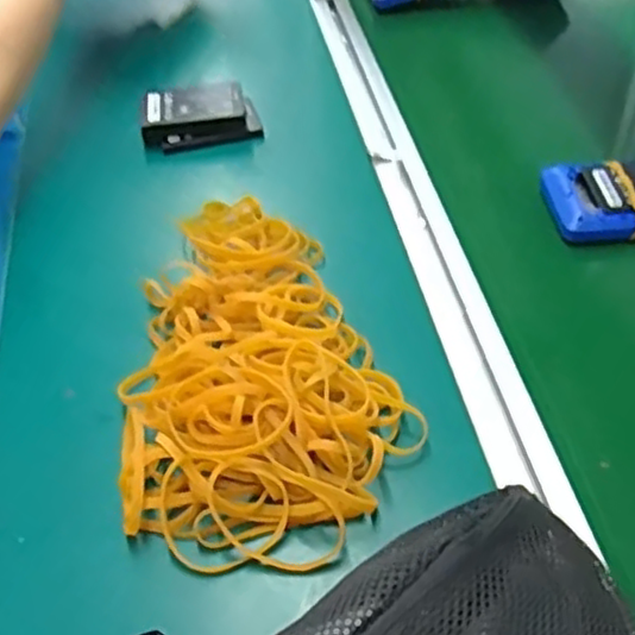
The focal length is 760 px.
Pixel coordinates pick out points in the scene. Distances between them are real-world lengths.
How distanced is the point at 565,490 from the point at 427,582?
0.515ft

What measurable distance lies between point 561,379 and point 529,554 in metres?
0.86

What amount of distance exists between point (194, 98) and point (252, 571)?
445 mm

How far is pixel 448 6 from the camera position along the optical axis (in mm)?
880

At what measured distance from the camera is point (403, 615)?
28.8cm

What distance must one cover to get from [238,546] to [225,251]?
23.2cm

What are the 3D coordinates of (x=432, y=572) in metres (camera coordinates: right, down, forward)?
(0.047, 0.105, 0.302)

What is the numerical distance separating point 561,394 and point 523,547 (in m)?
0.86

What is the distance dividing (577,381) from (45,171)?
0.81m

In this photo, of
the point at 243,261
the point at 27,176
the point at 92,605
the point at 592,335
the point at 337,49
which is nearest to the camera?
the point at 92,605

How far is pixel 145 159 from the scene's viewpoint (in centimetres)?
67.7

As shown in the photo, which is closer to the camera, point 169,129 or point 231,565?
point 231,565

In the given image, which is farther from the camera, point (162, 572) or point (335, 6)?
point (335, 6)

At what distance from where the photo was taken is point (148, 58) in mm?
787

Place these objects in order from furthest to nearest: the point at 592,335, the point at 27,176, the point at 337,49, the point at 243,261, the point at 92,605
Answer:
the point at 592,335, the point at 337,49, the point at 27,176, the point at 243,261, the point at 92,605

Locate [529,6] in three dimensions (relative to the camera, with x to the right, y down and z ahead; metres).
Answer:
(0.234, -0.336, 0.887)

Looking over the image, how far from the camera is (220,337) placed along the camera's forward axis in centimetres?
48.5

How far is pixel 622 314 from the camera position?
1091 mm

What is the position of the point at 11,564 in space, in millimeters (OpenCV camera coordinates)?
(-168, 136, 405)

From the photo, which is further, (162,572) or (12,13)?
(12,13)

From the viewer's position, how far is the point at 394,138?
69.2 centimetres

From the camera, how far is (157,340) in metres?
0.52

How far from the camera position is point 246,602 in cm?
39.2
